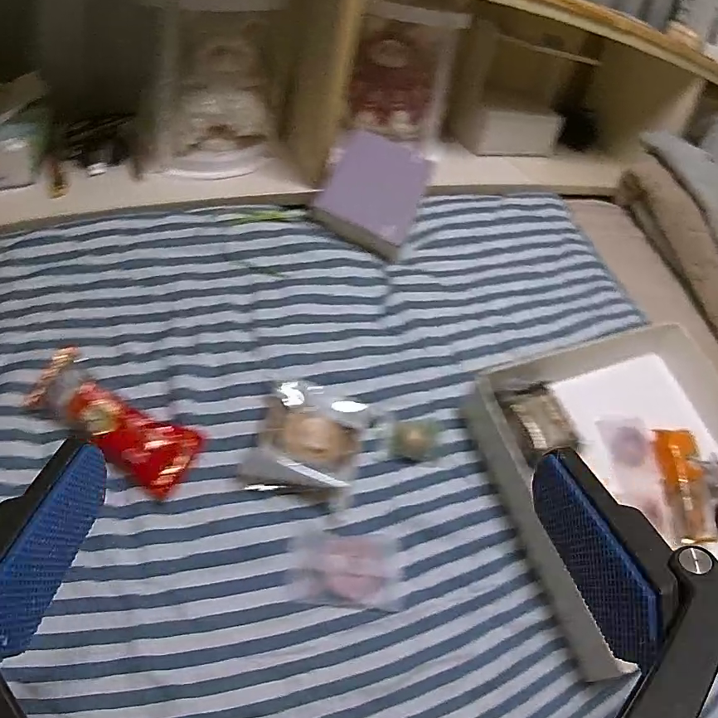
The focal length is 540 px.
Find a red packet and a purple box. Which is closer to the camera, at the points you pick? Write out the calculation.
Red packet: pixel (127, 436), depth ≈ 35.8 cm
Purple box: pixel (373, 196), depth ≈ 57.6 cm
Comparison: 35.8 < 57.6
Answer: red packet
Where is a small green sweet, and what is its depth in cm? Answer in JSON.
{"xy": [414, 440], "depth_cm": 42.1}
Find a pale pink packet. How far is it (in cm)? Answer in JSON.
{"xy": [346, 566], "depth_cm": 33.8}
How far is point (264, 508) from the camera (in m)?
0.35
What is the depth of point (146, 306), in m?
0.45
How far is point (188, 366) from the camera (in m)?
0.42
